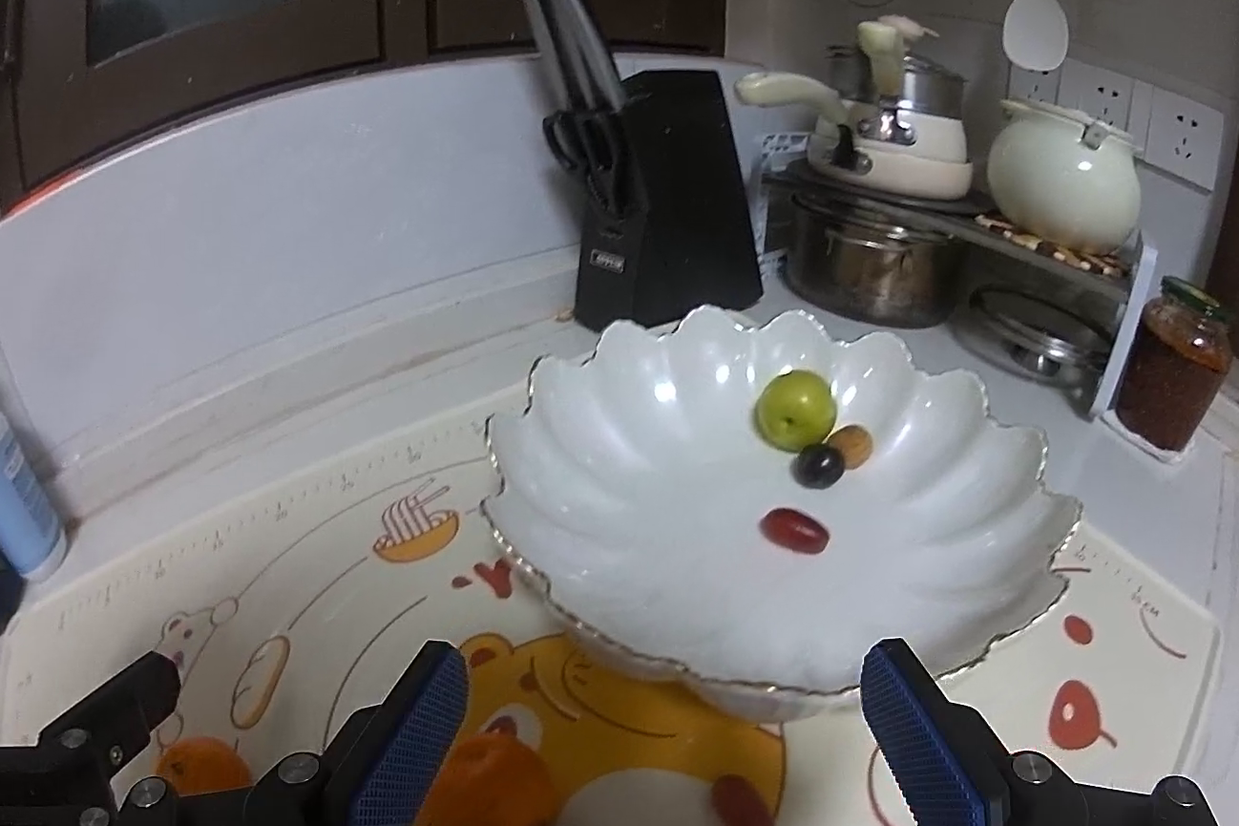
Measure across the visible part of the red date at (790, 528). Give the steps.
Real span ≈ 3.5 cm
Opposite edges: (765, 516), (826, 547)
Apparent span = √((826 − 765)² + (547 − 516)²) = 68 px
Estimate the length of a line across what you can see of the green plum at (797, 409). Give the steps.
Real span ≈ 4.9 cm
Opposite edges: (756, 424), (832, 397)
Apparent span = √((832 − 756)² + (424 − 397)²) = 81 px
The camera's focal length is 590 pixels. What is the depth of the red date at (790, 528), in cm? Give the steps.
Depth = focal length × real span ÷ apparent span = 590 × 3.5 ÷ 68 = 30.4 cm
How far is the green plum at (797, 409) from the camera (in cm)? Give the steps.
Depth = focal length × real span ÷ apparent span = 590 × 4.9 ÷ 81 = 35.7 cm
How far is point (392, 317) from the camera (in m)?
0.443
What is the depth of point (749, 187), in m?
0.548
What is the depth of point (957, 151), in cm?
45.7
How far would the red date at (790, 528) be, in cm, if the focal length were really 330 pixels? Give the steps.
Depth = focal length × real span ÷ apparent span = 330 × 3.5 ÷ 68 = 17.0 cm
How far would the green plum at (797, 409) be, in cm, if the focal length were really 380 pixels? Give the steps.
Depth = focal length × real span ÷ apparent span = 380 × 4.9 ÷ 81 = 23.0 cm
